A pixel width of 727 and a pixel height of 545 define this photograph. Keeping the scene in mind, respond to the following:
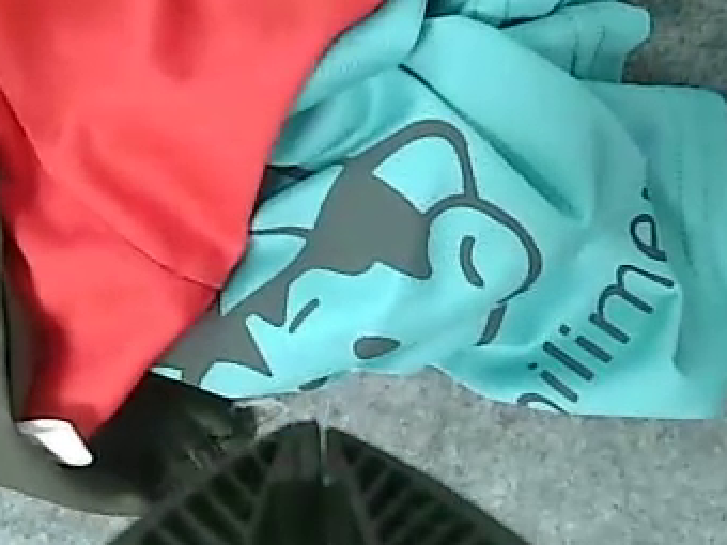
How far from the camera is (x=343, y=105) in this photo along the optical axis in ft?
0.682

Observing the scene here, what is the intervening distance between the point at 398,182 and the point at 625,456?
0.102 meters

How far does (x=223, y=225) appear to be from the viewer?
0.208 meters

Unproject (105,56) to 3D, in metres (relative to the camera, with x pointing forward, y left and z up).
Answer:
(0.204, 0.054, 0.045)

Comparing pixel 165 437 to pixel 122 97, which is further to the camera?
pixel 165 437

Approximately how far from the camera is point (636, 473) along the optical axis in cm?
24.6

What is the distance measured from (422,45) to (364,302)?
5.5cm

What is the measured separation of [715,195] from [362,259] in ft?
0.295

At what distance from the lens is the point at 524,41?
20.2 centimetres

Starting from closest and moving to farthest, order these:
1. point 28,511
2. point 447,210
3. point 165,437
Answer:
point 447,210, point 165,437, point 28,511

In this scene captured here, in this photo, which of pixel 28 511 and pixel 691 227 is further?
pixel 28 511

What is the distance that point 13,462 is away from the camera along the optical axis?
0.213 m

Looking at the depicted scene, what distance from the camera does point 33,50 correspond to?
20.7cm

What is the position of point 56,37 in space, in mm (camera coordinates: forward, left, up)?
(207, 65, 50)

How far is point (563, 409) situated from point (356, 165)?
7.7 centimetres

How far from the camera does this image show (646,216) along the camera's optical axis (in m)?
0.220

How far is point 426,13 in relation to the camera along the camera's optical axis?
208 millimetres

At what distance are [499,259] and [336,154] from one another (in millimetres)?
42

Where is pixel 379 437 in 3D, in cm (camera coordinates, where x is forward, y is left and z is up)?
(25.8, -0.4, -4.4)

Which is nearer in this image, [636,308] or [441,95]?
[441,95]

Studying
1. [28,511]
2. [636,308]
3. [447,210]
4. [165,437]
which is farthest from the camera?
[28,511]

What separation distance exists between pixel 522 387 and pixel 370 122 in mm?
73

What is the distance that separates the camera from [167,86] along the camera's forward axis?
7.78 inches
